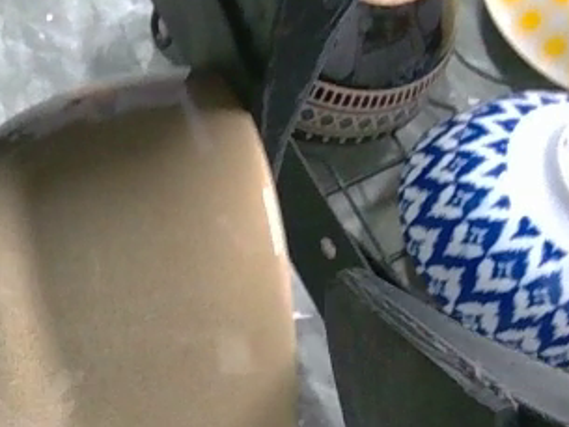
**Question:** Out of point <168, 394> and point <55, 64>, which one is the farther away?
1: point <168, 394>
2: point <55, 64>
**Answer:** 2

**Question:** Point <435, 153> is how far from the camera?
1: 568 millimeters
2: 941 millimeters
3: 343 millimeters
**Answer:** 3

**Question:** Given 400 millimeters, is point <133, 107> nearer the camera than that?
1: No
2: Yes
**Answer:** 2

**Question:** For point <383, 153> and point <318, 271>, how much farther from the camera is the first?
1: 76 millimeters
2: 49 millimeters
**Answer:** 1

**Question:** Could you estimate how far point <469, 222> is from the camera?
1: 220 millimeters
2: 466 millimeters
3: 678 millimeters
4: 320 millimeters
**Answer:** 4

